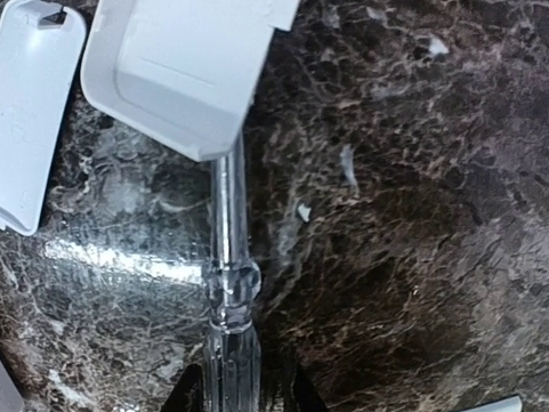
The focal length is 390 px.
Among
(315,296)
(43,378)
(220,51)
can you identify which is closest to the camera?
(220,51)

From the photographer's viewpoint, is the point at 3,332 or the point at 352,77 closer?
the point at 352,77

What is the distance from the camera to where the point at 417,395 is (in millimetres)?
98

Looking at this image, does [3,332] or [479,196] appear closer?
[479,196]

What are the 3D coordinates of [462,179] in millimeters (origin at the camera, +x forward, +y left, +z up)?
(79, -41, 5)

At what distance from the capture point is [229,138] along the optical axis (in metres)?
0.069

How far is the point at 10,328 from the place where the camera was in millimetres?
106

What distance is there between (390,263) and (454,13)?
0.184 ft

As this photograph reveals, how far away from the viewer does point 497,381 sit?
0.311 feet

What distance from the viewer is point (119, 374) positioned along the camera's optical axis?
10.5cm

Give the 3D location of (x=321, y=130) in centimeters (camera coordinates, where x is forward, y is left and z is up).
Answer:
(7.9, -1.0, 1.5)

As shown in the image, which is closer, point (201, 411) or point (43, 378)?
point (201, 411)

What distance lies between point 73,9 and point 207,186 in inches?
2.01

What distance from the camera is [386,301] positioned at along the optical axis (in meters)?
0.089

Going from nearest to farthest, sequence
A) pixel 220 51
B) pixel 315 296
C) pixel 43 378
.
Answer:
pixel 220 51 < pixel 315 296 < pixel 43 378

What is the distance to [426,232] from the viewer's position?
8.3cm

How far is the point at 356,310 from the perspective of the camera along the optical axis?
0.090m

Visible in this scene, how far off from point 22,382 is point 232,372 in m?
0.090

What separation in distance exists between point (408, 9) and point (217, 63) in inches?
1.58

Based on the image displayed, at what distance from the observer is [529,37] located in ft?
0.222

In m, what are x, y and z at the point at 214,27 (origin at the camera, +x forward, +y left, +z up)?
(0.067, 0.011, 0.033)

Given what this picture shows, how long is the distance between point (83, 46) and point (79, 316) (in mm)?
74

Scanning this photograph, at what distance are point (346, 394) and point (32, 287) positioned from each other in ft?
0.313
